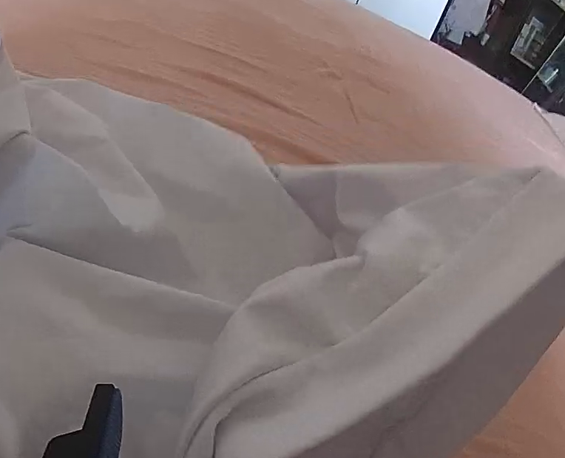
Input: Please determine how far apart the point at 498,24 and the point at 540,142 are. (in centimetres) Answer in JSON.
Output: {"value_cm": 133.6}
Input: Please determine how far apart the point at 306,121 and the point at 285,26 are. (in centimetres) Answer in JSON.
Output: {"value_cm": 37.3}
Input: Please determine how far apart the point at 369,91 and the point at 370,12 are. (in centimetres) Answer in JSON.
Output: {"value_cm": 72.4}
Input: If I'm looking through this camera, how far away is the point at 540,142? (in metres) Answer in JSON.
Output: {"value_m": 1.045}
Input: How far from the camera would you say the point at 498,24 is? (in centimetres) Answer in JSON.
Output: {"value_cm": 200.9}
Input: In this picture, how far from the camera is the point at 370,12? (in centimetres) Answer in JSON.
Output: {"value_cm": 128.3}
